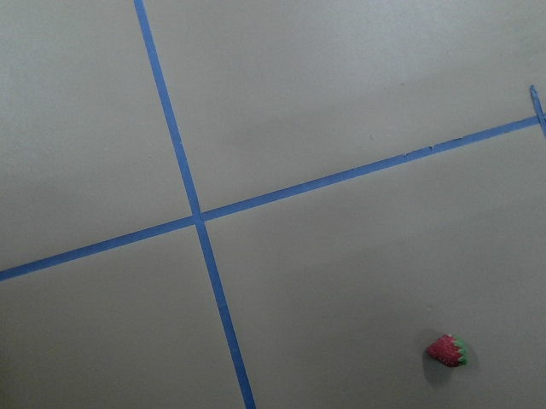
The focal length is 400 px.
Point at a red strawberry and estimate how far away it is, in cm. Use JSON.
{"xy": [448, 349], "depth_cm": 38.3}
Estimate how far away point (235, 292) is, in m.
0.410
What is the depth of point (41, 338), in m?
0.397
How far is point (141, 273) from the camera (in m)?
0.409
